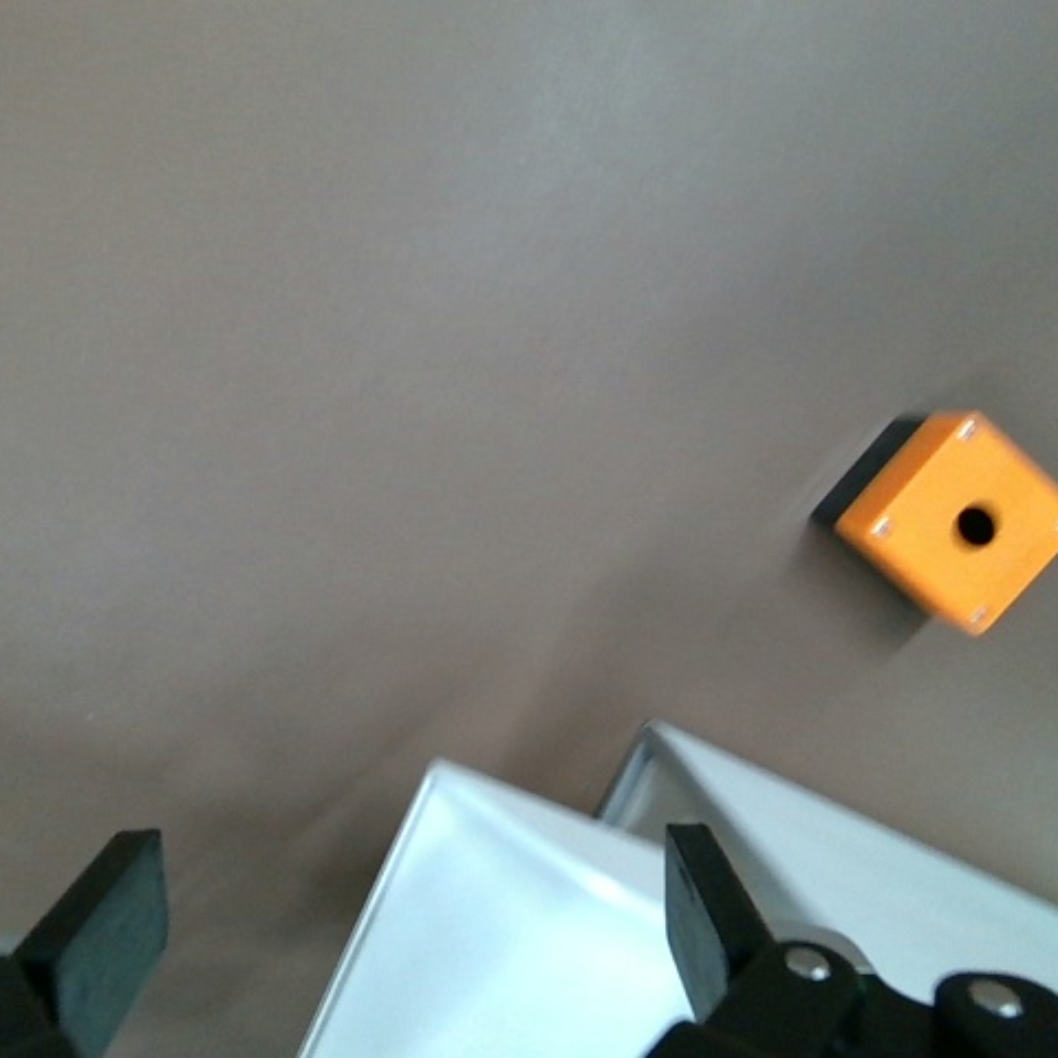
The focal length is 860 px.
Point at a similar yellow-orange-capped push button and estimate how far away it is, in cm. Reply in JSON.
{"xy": [946, 508], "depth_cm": 39.1}
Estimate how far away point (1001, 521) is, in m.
0.393
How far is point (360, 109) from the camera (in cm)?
41.6
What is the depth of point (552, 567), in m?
0.451
